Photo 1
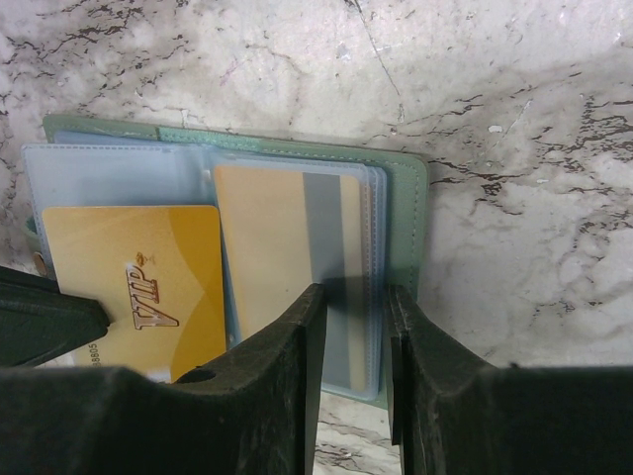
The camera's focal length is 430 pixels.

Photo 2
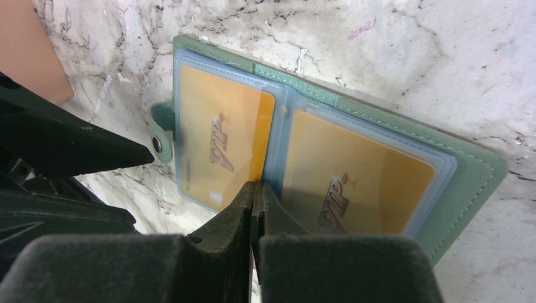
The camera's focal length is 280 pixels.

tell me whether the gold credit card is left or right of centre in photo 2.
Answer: Right
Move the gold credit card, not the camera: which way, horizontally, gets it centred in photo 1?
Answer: Right
